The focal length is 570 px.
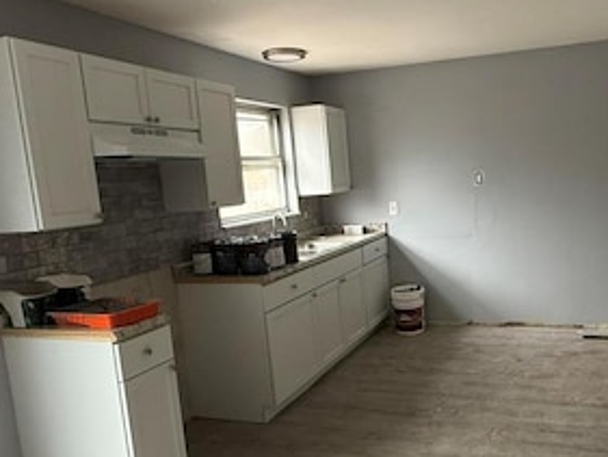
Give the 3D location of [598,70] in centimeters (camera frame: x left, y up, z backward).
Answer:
(-235, 126, -419)

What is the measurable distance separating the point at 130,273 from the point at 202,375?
78cm

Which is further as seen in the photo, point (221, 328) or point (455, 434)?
point (221, 328)

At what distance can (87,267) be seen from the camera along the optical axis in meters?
3.18

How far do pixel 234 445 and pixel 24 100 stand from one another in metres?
2.00

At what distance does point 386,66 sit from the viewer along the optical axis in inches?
195

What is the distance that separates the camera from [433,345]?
450 cm

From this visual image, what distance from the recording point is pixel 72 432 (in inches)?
103

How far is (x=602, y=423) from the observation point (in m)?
2.83

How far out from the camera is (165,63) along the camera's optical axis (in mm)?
3743

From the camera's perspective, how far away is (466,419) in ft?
10.3

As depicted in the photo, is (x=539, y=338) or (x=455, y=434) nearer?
(x=455, y=434)

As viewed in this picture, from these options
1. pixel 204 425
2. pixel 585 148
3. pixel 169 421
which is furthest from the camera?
pixel 585 148

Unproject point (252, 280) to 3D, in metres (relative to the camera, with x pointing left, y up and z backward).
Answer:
(0.26, -0.32, -3.50)

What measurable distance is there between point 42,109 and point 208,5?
3.35 feet

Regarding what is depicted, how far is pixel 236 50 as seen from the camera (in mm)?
4236

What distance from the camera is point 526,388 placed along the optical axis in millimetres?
3421

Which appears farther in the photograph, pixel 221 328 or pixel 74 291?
pixel 221 328

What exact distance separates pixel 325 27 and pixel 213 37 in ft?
2.42

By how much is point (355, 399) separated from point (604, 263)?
94.4 inches

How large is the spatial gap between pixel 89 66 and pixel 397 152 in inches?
112

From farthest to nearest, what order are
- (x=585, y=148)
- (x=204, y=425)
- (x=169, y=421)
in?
(x=585, y=148) → (x=204, y=425) → (x=169, y=421)

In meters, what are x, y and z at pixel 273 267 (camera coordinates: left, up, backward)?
(0.14, -0.25, -3.65)
